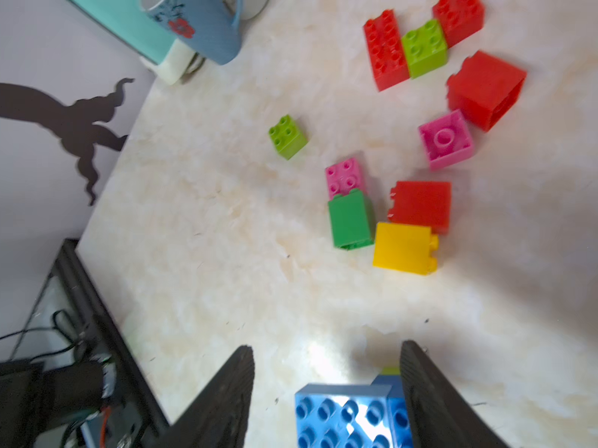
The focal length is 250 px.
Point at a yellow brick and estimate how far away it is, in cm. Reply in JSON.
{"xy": [407, 243], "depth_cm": 18.3}
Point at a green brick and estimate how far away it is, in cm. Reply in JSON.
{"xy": [424, 41], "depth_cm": 22.1}
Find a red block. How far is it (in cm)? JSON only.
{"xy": [484, 87], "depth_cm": 18.0}
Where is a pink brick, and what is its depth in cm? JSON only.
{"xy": [446, 139], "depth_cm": 20.0}
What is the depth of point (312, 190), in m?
0.267
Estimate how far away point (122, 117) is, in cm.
49.9
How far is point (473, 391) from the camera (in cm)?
17.5
